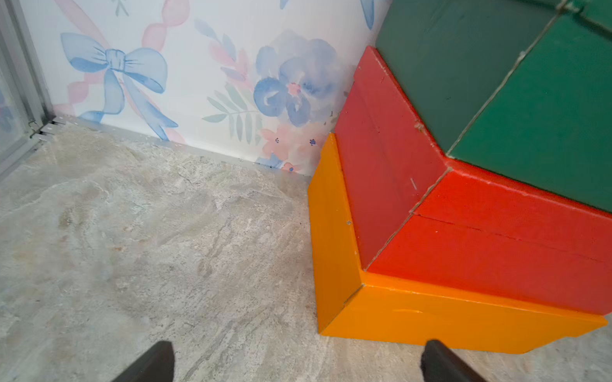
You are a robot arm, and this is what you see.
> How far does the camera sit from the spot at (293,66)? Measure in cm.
40.9
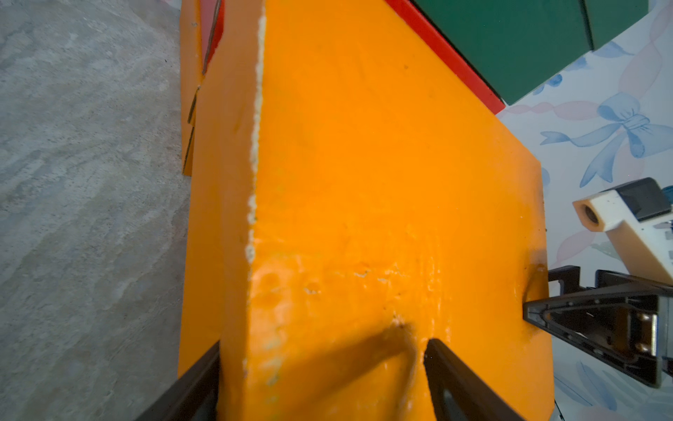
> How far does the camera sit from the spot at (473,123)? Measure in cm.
18.3
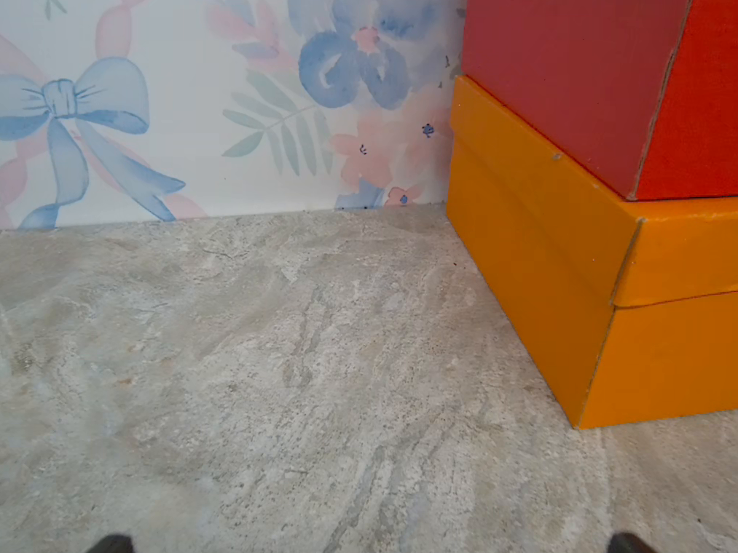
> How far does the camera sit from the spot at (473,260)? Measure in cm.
38.7
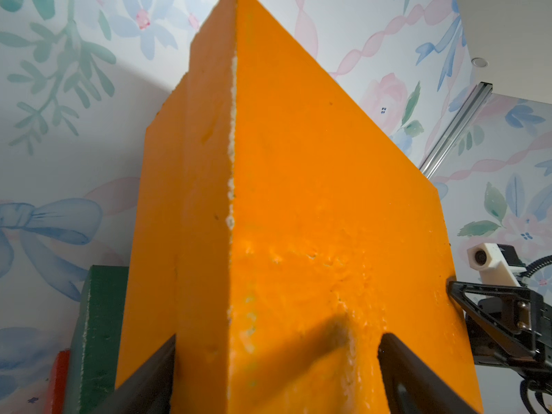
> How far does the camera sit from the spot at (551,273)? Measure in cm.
47.4
